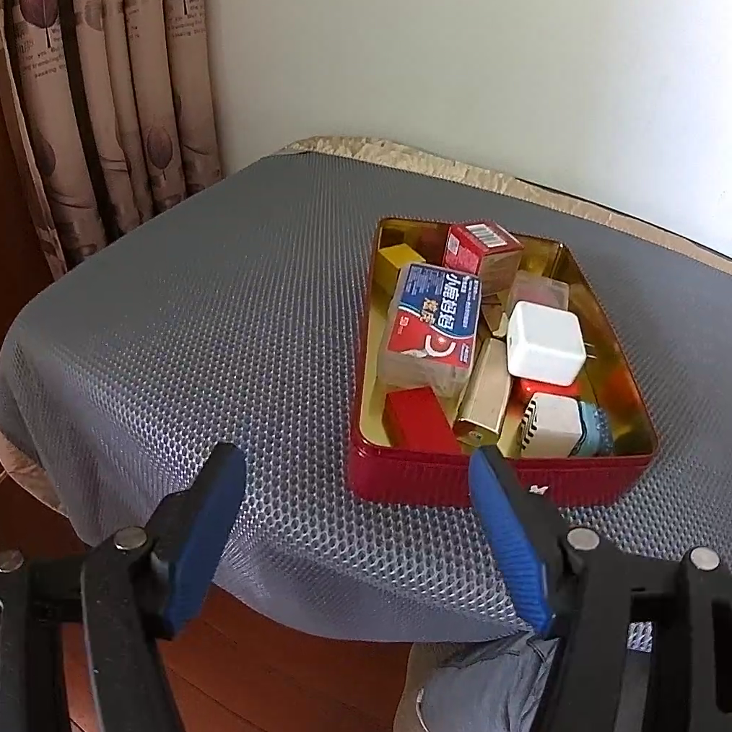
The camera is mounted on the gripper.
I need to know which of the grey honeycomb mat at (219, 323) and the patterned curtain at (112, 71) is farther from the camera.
The patterned curtain
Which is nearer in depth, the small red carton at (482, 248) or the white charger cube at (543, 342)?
The white charger cube
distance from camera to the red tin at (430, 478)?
22.2 cm
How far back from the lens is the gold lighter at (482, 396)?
27.6 cm
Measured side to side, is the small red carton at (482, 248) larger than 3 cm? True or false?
True
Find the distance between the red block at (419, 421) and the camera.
26.2 cm
